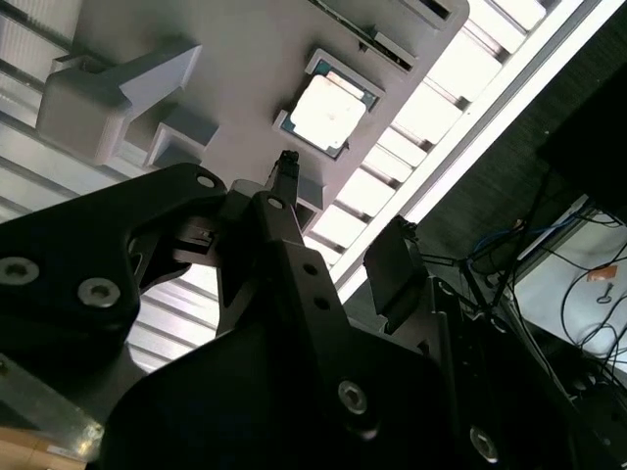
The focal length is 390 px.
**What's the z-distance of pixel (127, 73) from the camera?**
I'd say 17.4 cm.

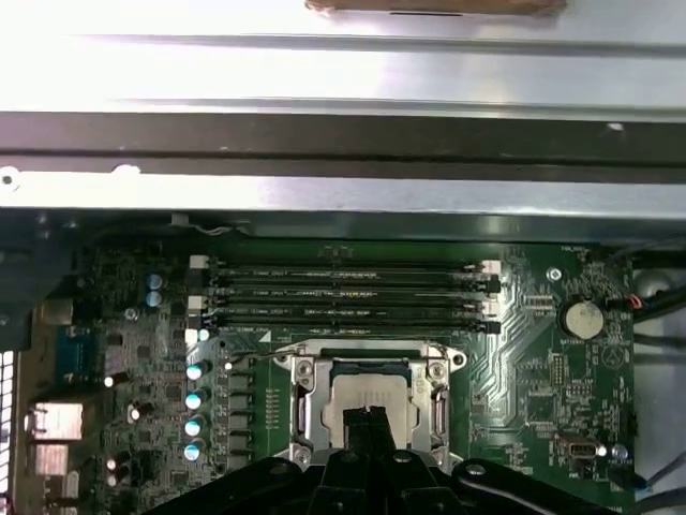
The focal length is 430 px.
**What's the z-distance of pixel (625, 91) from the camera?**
I'd say 25.9 cm.

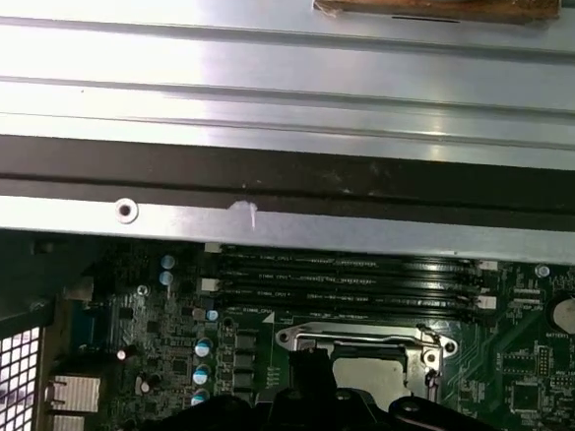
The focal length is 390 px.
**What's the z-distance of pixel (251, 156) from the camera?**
I'd say 7.5 cm.

